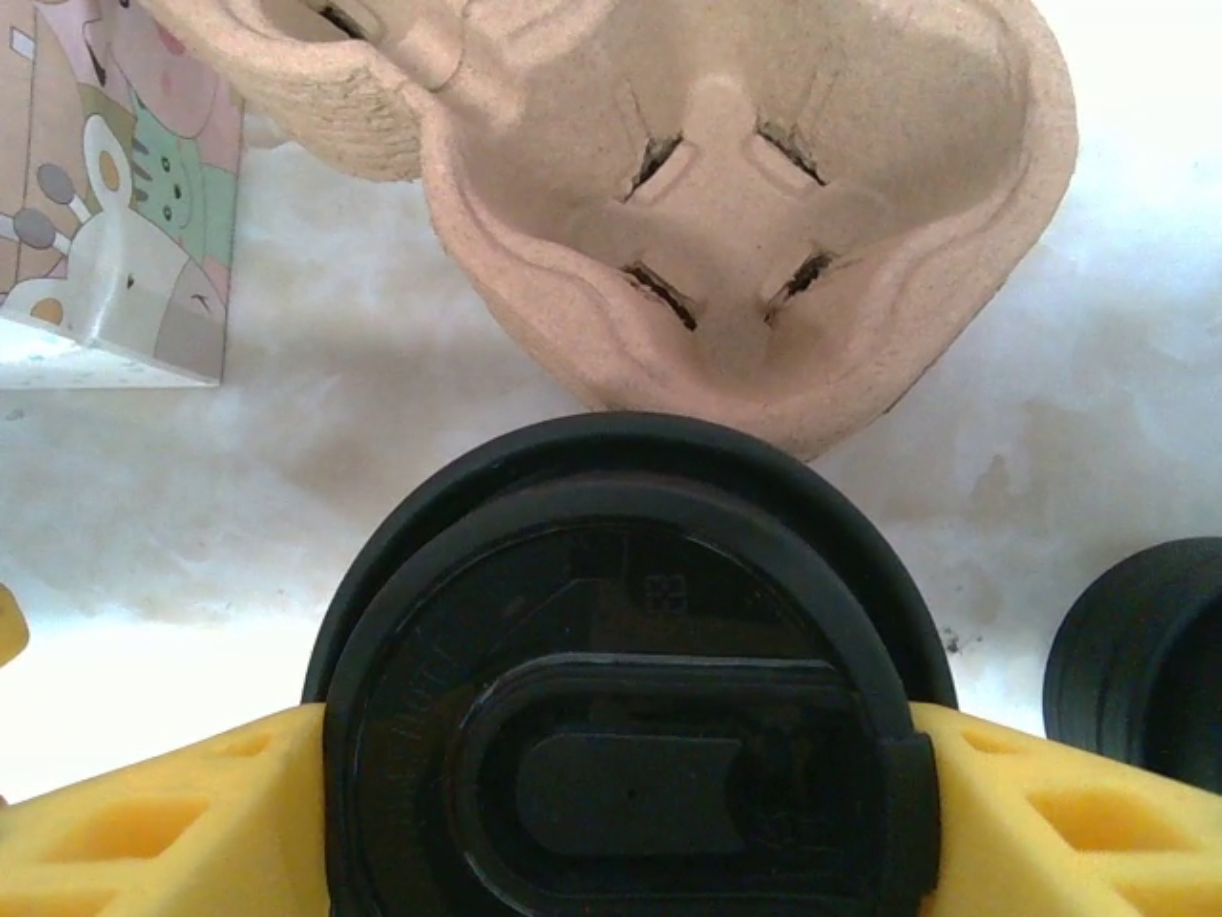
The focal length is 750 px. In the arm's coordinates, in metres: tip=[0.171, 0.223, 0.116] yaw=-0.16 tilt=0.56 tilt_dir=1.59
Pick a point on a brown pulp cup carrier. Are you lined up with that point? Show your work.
Brown pulp cup carrier: pixel (745, 211)
Where the gripper would land: (616, 750)
Offset right in the image ≈ 0.023 m
Offset up in the image ≈ 0.101 m
Image right, in the arm's axes = (cos(yaw), sin(yaw)) = (cos(-0.16), sin(-0.16)) = (0.987, -0.159)
Image up, in the arm's axes = (-sin(yaw), cos(yaw)) = (0.159, 0.987)
Move = offset right * image right + offset up * image up = 0.023 * (0.987, -0.159) + 0.101 * (0.159, 0.987) = (0.039, 0.096) m
Goal = tip + move = (0.171, 0.223) + (0.039, 0.096) = (0.210, 0.319) m
Length of the move = sqrt(0.039^2 + 0.096^2) = 0.104 m
Lined up (within 0.02 m)? 0.104 >= 0.02, so no
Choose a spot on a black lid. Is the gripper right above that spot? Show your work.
Black lid: pixel (621, 707)
Where the gripper would land: (616, 750)
Offset right in the image ≈ 0.002 m
Offset up in the image ≈ 0.007 m
Image right, in the arm's axes = (cos(yaw), sin(yaw)) = (cos(-0.16), sin(-0.16)) = (0.987, -0.159)
Image up, in the arm's axes = (-sin(yaw), cos(yaw)) = (0.159, 0.987)
Move = offset right * image right + offset up * image up = 0.002 * (0.987, -0.159) + 0.007 * (0.159, 0.987) = (0.003, 0.007) m
Goal = tip + move = (0.171, 0.223) + (0.003, 0.007) = (0.174, 0.230) m
Length of the move = sqrt(0.003^2 + 0.007^2) = 0.008 m
Lined up (within 0.02 m)? 0.008 < 0.02, so yes
